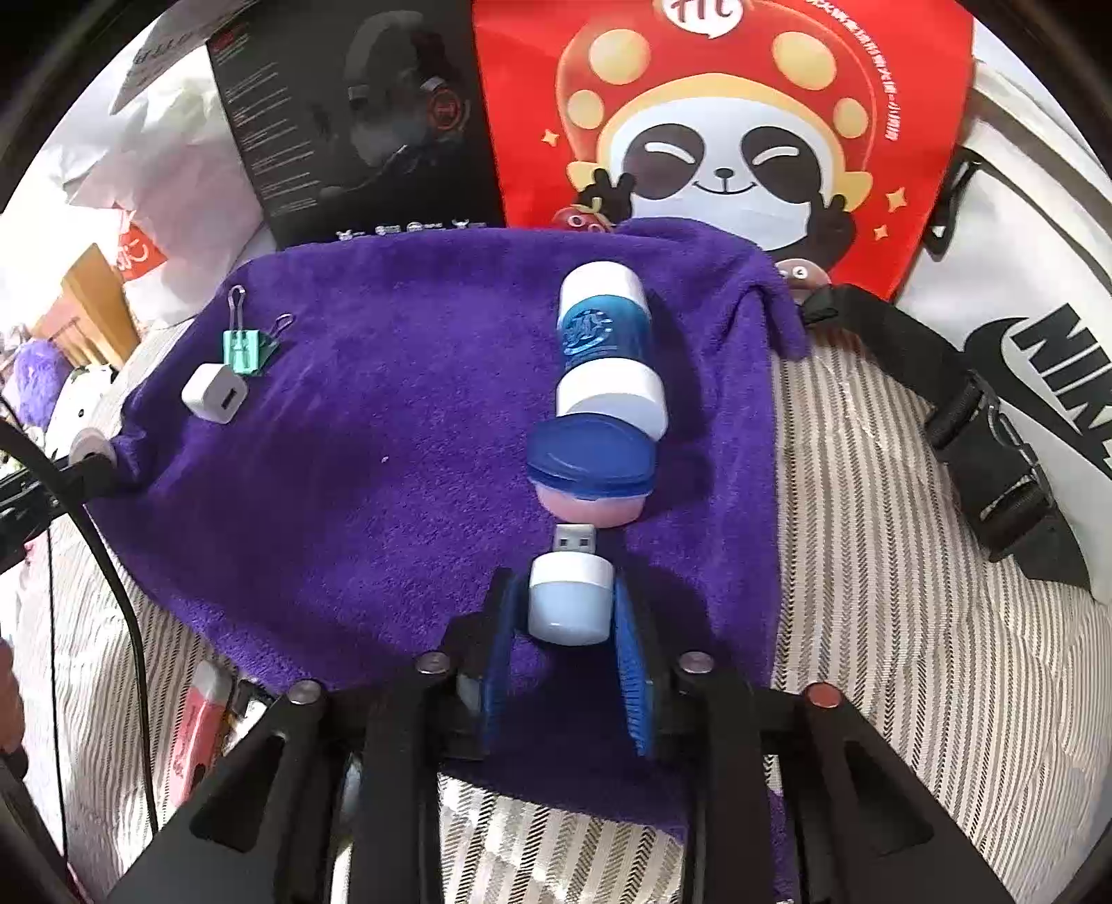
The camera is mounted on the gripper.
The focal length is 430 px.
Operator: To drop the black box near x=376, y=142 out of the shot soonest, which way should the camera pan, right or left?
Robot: right
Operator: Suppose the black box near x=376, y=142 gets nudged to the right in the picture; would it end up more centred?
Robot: yes
